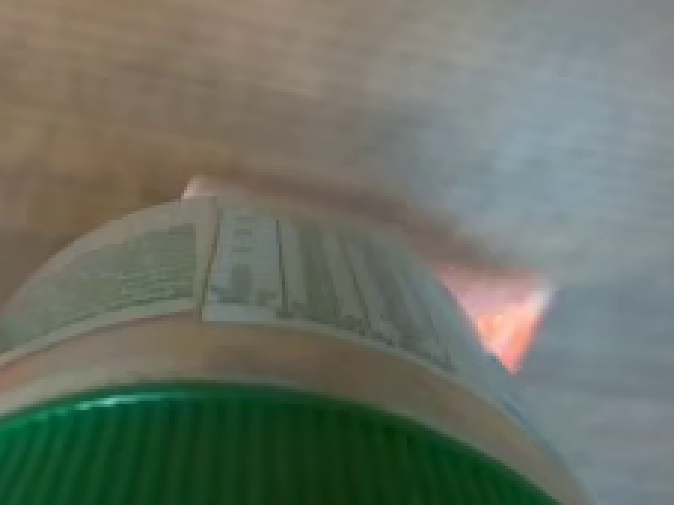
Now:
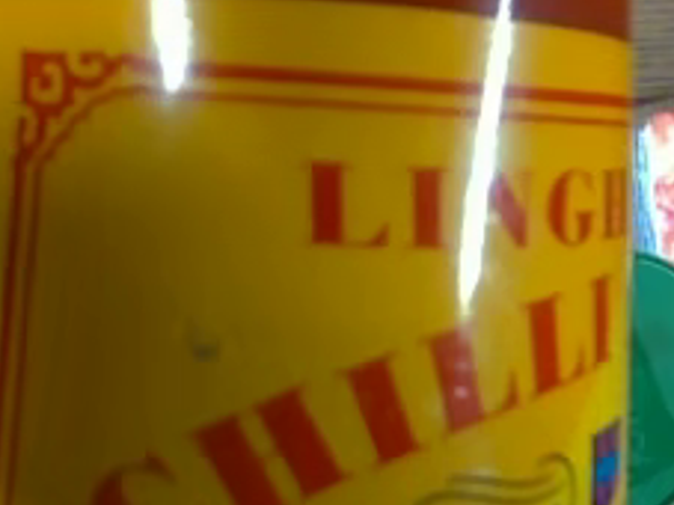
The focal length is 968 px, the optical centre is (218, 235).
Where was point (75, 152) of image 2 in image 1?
moved
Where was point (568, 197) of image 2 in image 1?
moved
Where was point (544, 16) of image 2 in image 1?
moved
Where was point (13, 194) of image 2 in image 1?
moved
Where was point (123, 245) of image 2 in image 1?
moved
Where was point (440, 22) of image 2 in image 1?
moved
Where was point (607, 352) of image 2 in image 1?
moved
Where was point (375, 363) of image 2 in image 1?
moved
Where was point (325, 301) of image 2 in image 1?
moved
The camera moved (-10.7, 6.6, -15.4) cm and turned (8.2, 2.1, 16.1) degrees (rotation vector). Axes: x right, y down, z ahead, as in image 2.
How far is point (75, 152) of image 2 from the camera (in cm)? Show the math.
In image 1: it moved, so can't triangulate
Depth ≈ 5.6 cm
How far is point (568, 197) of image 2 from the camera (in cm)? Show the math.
In image 1: it moved, so can't triangulate
Depth ≈ 6.3 cm
